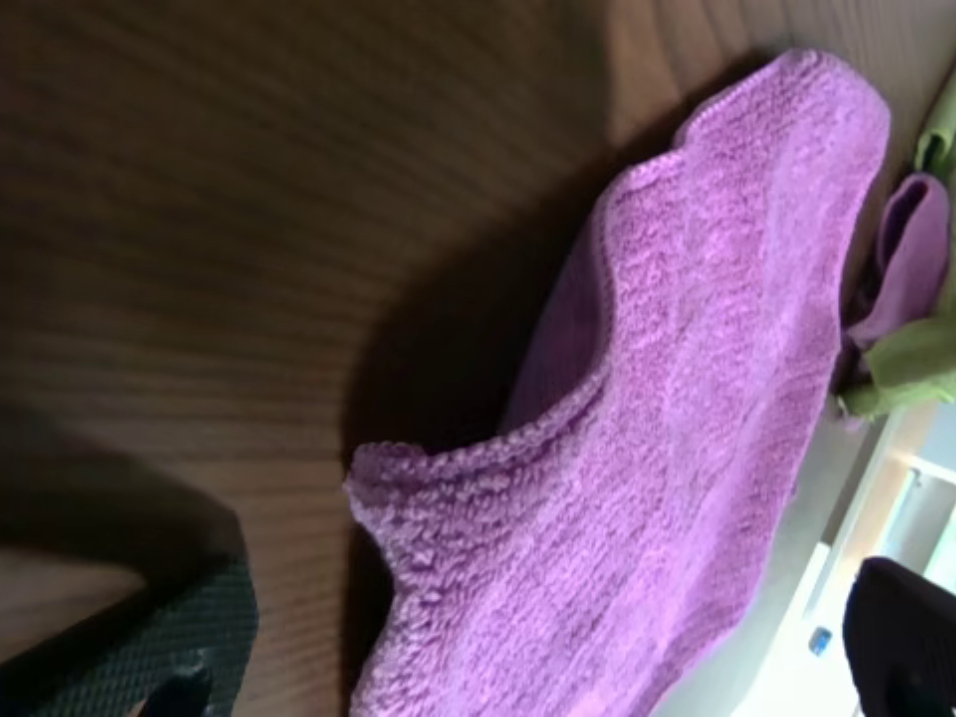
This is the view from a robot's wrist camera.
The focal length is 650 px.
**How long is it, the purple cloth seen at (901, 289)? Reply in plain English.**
I'd guess 102 millimeters.

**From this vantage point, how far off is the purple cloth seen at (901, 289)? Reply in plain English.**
The camera is 410 millimeters from the purple cloth seen at (901, 289).

